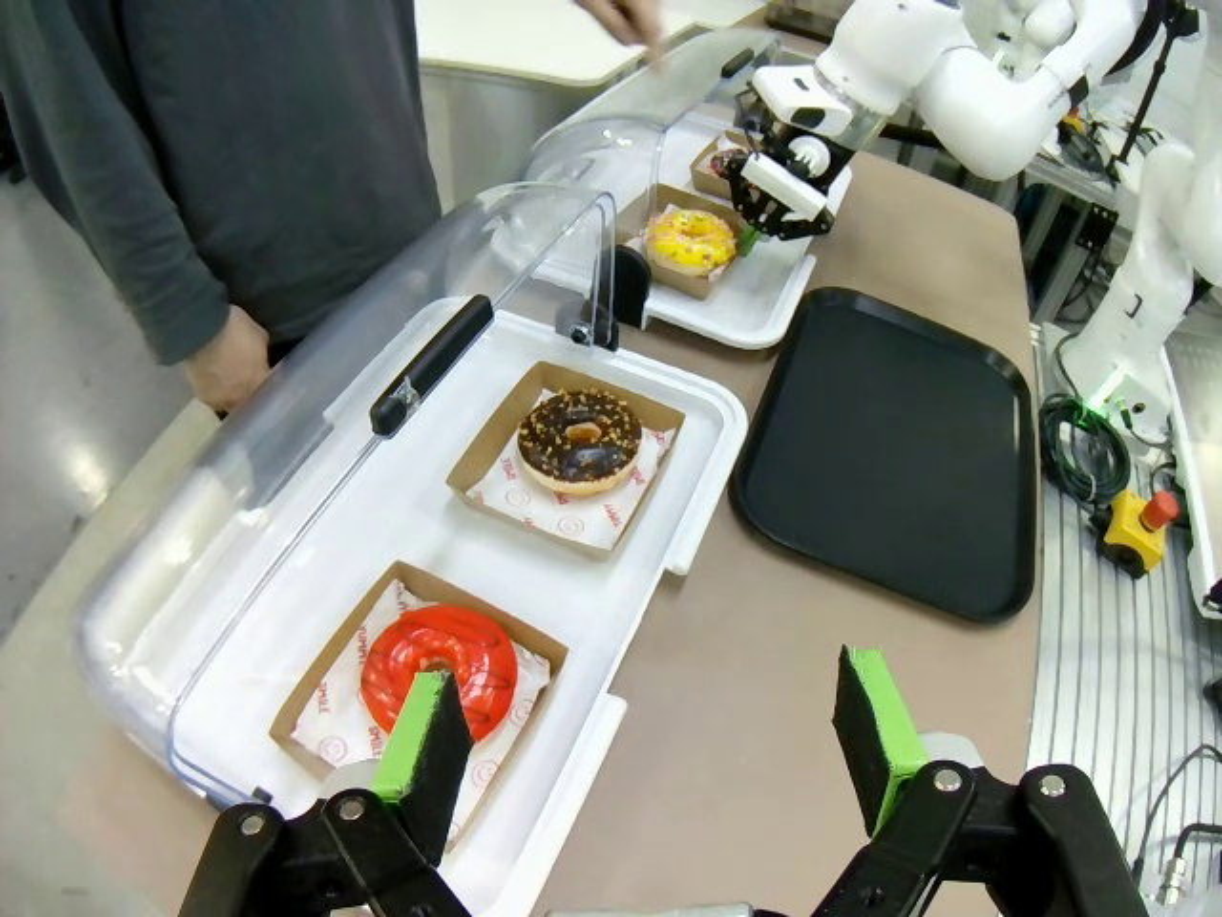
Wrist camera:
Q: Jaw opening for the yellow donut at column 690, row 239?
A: about 9.2 centimeters
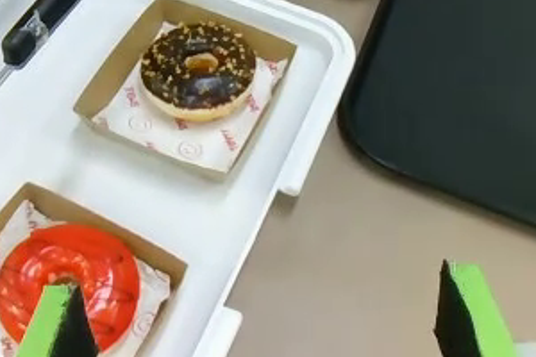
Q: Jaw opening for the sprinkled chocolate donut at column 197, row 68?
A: about 9.0 centimeters
